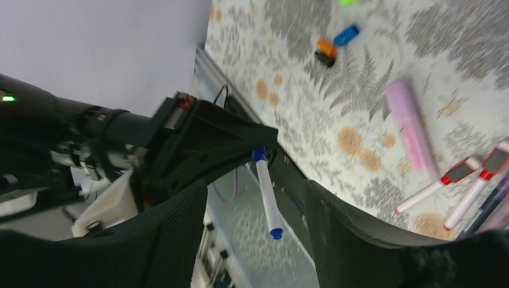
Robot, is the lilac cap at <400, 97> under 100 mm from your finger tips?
no
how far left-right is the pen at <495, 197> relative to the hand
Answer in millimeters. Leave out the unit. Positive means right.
226
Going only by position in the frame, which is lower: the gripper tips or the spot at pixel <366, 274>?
the spot at pixel <366, 274>
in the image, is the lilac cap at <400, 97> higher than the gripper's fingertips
yes
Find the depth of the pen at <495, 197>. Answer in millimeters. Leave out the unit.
242
